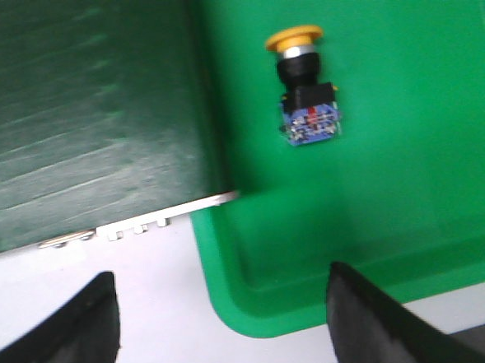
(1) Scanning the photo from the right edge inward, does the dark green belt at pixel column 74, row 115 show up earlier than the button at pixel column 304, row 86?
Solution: no
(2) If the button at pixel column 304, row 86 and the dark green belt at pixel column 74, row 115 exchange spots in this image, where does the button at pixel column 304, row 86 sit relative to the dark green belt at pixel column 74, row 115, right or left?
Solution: left
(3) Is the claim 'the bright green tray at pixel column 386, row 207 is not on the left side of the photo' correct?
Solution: yes
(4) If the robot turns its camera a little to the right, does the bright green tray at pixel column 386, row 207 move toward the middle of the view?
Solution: yes
